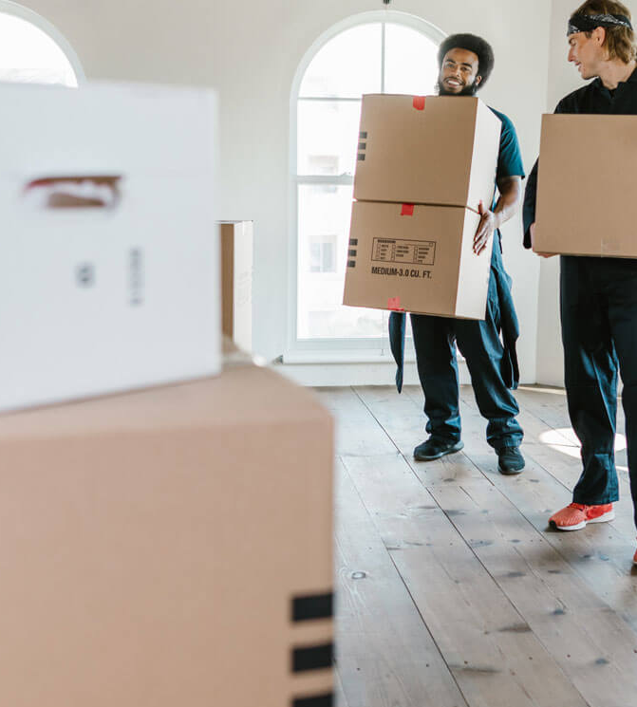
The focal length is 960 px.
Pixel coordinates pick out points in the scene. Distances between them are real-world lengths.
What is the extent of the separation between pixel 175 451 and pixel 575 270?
215 centimetres

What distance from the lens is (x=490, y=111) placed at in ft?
10.4

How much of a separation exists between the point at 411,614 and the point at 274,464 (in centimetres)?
165

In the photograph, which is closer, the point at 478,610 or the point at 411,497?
the point at 478,610

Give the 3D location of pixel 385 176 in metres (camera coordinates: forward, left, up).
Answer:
(3.07, -0.21, 0.56)

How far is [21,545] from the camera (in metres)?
0.75

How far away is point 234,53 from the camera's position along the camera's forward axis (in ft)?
15.7

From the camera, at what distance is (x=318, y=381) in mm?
5049

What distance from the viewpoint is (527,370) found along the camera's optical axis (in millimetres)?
5105

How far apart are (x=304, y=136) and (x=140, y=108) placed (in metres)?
4.23

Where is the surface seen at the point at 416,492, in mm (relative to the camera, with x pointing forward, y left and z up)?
(3277, -333, -472)

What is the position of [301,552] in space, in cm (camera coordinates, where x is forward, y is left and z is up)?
(80, 1, -17)

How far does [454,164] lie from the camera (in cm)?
300

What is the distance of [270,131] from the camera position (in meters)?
4.86

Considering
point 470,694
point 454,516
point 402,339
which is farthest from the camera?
point 402,339

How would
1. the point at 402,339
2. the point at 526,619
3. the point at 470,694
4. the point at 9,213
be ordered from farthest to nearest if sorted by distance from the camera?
1. the point at 402,339
2. the point at 526,619
3. the point at 470,694
4. the point at 9,213

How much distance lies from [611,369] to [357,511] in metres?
0.90

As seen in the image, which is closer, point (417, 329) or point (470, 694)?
point (470, 694)

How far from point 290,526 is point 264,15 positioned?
14.3ft

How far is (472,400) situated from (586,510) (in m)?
1.83

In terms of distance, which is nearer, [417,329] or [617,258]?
[617,258]

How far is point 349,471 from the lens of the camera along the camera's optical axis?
3533mm

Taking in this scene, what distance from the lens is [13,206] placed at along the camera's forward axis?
76 centimetres
